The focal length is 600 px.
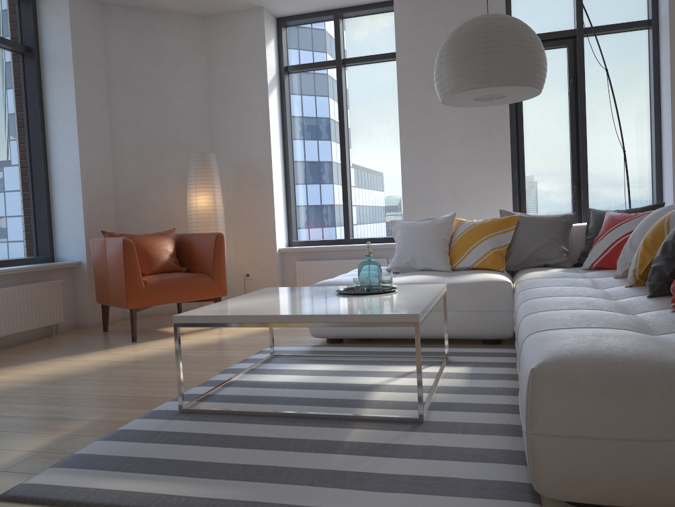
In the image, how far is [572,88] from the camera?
551cm

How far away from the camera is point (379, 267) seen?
3.23 metres

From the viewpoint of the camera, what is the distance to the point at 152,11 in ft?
19.1

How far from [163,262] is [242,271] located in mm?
1305

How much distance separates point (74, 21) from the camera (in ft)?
17.2

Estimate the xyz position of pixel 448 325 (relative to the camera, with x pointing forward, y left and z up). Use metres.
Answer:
(3.76, -0.70, -0.45)

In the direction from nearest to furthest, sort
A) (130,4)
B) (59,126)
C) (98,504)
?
1. (98,504)
2. (59,126)
3. (130,4)

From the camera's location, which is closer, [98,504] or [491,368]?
[98,504]

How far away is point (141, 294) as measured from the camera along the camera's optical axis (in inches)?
178

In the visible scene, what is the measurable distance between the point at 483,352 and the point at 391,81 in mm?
3453

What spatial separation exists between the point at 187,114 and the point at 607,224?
13.4ft

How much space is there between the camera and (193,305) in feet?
19.9

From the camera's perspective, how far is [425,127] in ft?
18.2

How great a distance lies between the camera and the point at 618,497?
1.53 m

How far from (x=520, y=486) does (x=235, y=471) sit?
90 cm

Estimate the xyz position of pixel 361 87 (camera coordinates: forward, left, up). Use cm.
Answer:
(616, -25, 171)

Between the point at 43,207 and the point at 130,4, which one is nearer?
the point at 43,207

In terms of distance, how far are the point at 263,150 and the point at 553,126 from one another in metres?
2.83

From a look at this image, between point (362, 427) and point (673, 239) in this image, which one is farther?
point (673, 239)

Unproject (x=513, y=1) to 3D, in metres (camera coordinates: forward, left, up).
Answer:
(5.70, -1.69, 2.42)

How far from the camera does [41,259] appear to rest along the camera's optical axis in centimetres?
523

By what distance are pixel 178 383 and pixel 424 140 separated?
3660 millimetres

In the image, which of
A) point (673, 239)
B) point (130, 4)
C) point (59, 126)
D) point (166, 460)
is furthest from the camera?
point (130, 4)
